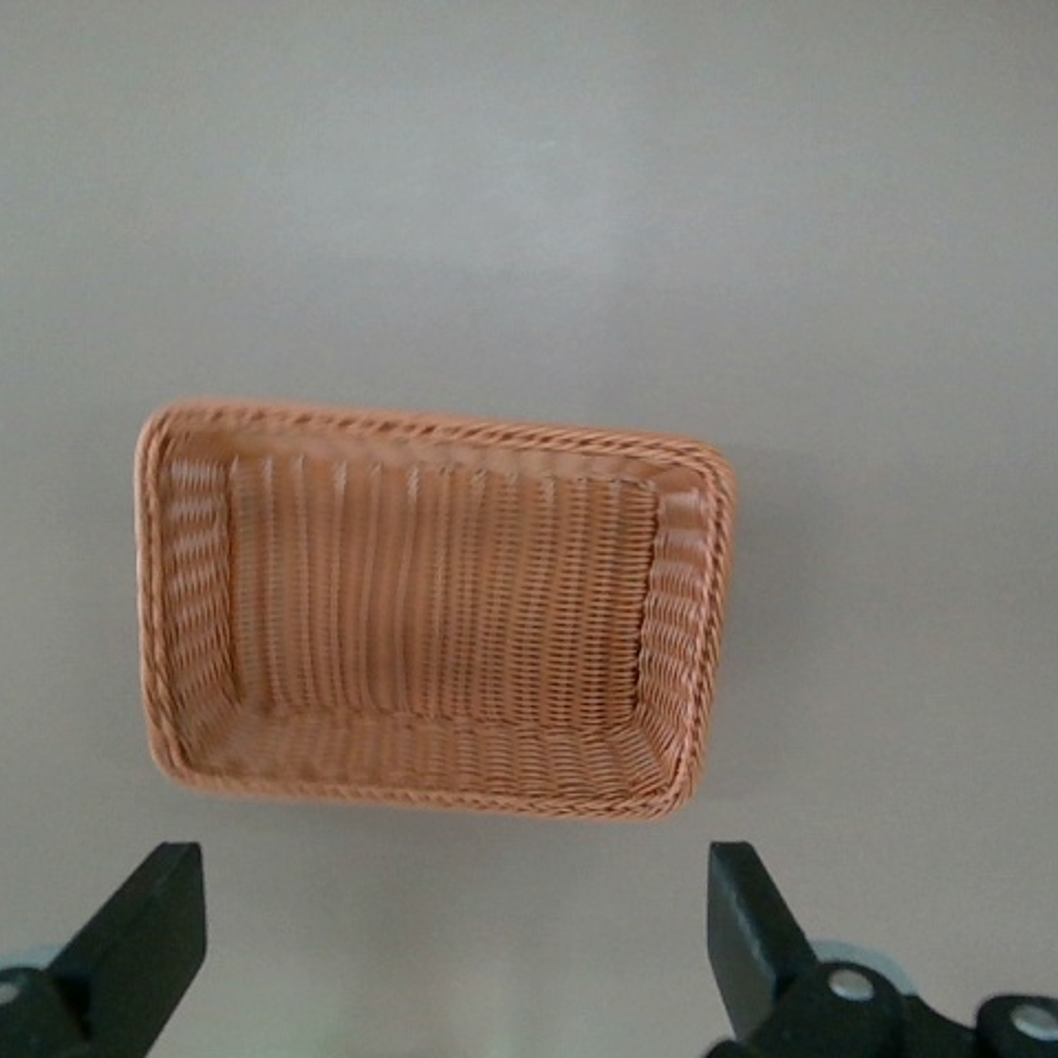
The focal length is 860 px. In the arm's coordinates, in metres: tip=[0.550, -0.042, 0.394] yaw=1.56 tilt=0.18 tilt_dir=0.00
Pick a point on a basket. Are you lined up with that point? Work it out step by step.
Basket: at (441, 761)
Going straight down, the gripper lands at: (493, 477)
Gap right in the picture ≈ -0.036 m
Gap up in the picture ≈ -0.177 m
Picture right, in the arm's axes = (cos(yaw), sin(yaw)) = (cos(1.56), sin(1.56)) = (0.011, 1.000)
Picture up, in the arm's axes = (-sin(yaw), cos(yaw)) = (-1.000, 0.011)
Move = gap right × picture right + gap up × picture up = -0.036 × (0.011, 1.000) + (-0.177) × (-1.000, 0.011) = (0.177, -0.038) m
New position = tip + move = (0.550, -0.042) + (0.177, -0.038) = (0.727, -0.080) m
Distance to move = √(0.177² + (-0.038)²) = 0.181 m
Lined up (within 0.02 m)? 0.181 ≥ 0.02, so no
